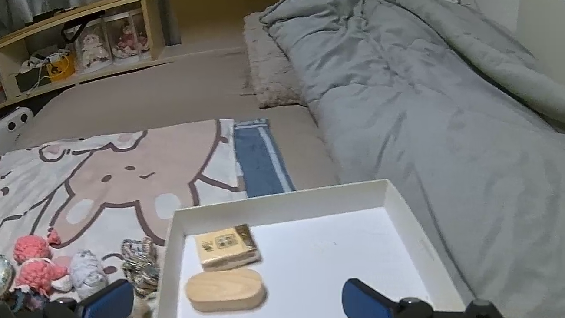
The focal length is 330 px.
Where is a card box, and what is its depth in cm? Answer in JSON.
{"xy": [227, 247], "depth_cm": 40.7}
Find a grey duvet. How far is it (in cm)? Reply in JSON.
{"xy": [429, 74], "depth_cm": 50.8}
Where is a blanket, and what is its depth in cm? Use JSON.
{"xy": [17, 187], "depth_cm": 61.4}
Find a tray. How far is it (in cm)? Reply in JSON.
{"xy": [399, 200], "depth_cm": 40.6}
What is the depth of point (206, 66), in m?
1.05
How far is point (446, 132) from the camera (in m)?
0.39
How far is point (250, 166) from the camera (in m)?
0.58
